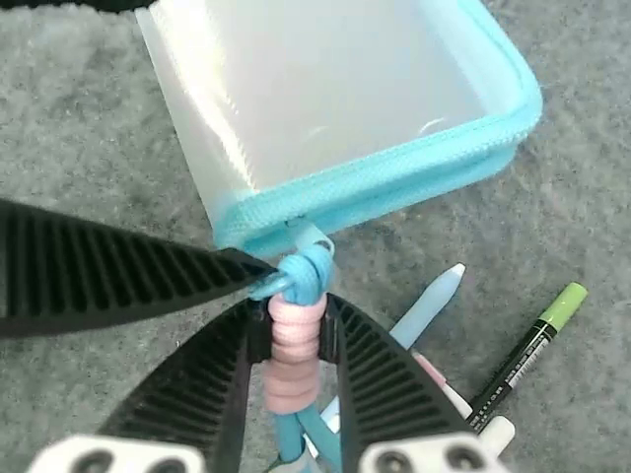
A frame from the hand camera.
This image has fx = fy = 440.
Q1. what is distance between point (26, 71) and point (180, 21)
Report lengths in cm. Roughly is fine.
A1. About 7 cm.

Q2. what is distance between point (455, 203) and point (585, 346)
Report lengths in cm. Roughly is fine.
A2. About 10 cm.

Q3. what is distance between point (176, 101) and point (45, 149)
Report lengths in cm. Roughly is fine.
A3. About 6 cm.

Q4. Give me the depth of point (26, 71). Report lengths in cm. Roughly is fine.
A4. I'd say 20 cm.

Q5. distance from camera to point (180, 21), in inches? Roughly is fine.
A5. About 8 in from the camera.

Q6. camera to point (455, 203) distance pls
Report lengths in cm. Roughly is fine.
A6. Maybe 22 cm.

